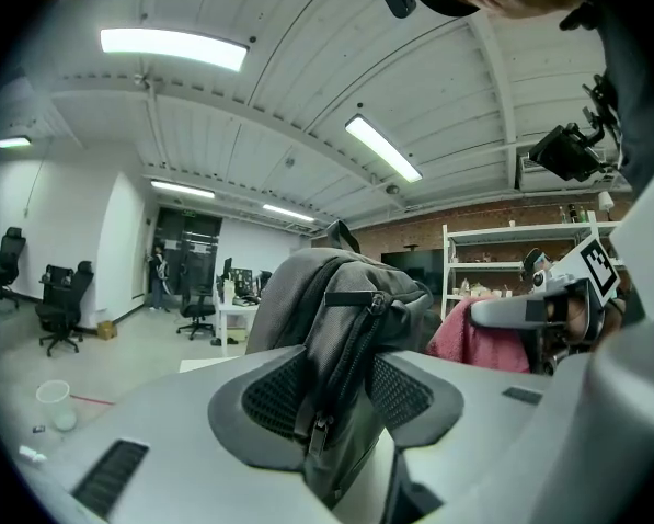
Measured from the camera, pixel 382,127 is 1.6m away.
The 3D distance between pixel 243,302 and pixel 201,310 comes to 1.4m.
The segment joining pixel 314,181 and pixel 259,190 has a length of 1.3m.
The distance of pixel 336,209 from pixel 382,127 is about 2.7m.
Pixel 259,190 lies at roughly 3.4m from the camera.
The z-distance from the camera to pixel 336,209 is 4.3m.
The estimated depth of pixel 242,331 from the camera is 2.5m.
